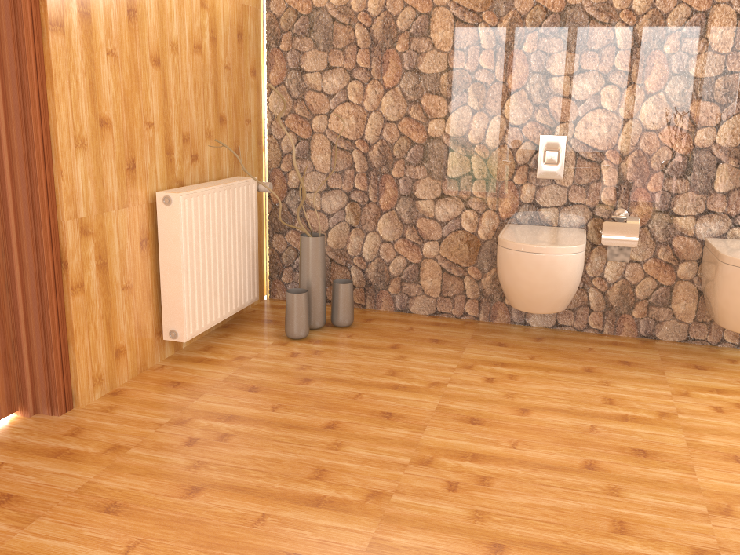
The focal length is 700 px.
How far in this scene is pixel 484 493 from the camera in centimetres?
195

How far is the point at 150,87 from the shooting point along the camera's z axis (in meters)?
2.63

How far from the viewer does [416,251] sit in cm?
349

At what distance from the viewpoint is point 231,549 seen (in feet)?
5.52

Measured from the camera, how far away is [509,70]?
3.17m

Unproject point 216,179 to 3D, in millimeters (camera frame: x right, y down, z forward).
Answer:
(-697, -447, 3181)

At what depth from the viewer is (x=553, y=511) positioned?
1.87m

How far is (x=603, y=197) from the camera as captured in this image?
3.18 metres

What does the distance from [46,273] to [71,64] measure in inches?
26.3

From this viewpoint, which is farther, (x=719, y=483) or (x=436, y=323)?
(x=436, y=323)

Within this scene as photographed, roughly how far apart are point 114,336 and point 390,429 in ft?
3.53

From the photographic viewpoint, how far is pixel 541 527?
1.80 m

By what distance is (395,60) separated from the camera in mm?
3311

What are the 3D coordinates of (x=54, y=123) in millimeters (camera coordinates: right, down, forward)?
(-987, -481, 2189)

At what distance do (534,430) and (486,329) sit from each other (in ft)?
3.56

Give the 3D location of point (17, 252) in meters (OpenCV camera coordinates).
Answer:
(-1.12, -0.08, 2.23)

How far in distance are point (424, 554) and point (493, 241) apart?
1948 millimetres

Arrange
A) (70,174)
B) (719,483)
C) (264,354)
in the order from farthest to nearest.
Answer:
1. (264,354)
2. (70,174)
3. (719,483)

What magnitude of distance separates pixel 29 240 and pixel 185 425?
0.77 meters

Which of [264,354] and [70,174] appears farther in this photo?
[264,354]

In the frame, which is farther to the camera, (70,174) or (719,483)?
(70,174)

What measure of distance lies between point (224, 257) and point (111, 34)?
1.02 metres

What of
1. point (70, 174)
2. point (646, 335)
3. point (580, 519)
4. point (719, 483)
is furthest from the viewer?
point (646, 335)
